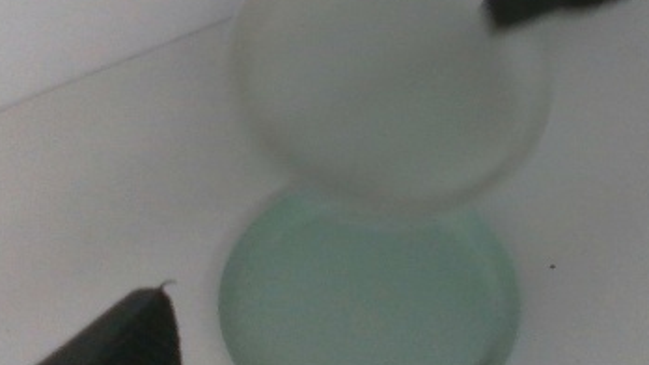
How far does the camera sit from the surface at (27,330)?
The depth is 0.549 meters.
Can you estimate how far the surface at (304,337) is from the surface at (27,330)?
I get 0.169 meters.
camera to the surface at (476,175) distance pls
0.435 meters, roughly.
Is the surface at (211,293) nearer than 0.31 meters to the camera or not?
nope
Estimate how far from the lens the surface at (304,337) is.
Roughly 0.535 meters.
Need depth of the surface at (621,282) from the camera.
I'd say 0.554 meters.
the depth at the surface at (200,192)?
I'd estimate 0.614 meters.
